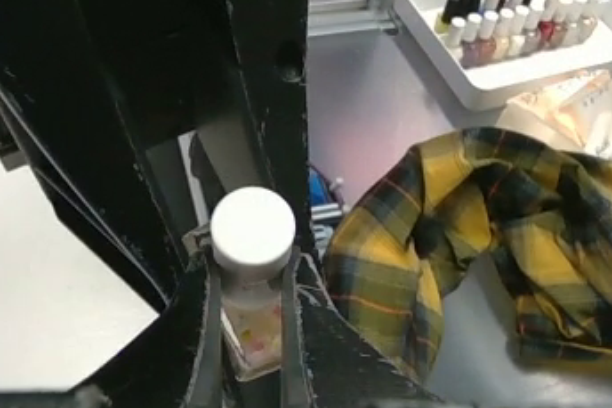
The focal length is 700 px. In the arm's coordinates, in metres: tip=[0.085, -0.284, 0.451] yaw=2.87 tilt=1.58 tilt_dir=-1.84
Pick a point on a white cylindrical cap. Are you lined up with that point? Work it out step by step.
White cylindrical cap: pixel (253, 221)
Going straight down, the gripper lands at: (255, 269)
Offset right in the picture ≈ -0.002 m
Offset up in the picture ≈ -0.004 m
Picture right, in the arm's axes = (cos(yaw), sin(yaw)) = (cos(2.87), sin(2.87)) = (-0.963, 0.268)
Picture up, in the arm's axes = (-sin(yaw), cos(yaw)) = (-0.268, -0.963)
Move = offset right × picture right + offset up × picture up = -0.002 × (-0.963, 0.268) + (-0.004) × (-0.268, -0.963) = (0.003, 0.003) m
New position = tip + move = (0.085, -0.284) + (0.003, 0.003) = (0.088, -0.281) m
Distance to move = √(0.003² + 0.003²) = 0.004 m
Lined up (within 0.02 m)? 0.004 < 0.02, so yes
